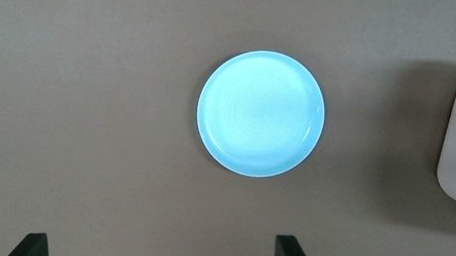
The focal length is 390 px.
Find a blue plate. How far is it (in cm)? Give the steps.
Position in the image: (262, 113)
Opposite edges: (196, 114), (325, 114)
Size in the image = 325 - 196 = 129 px
Real size: about 18.7 cm
Distance from the camera = focal length * real size / size in the image = 390 * 18.7 / 129 = 56.5 cm
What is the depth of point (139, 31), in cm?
56.6
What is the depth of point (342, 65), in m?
0.57
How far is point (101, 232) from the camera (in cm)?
60.5
